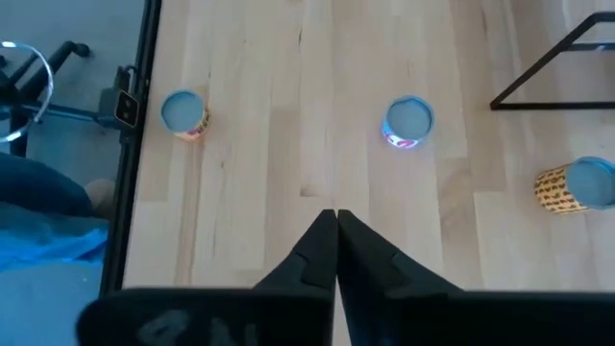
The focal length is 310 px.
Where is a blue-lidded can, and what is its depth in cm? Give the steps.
Location: (408, 121)
Opposite edges: (387, 141), (426, 103)
Size in pixels = √((426 - 387)² + (141 - 103)²) = 54 px
Actual size ≈ 7.3 cm
Distance from the camera = focal length × actual size / size in pixels = 310 × 7.3 / 54 = 41.9 cm
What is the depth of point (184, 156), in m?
0.45
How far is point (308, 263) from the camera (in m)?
0.07
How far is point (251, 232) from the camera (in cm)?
42.2
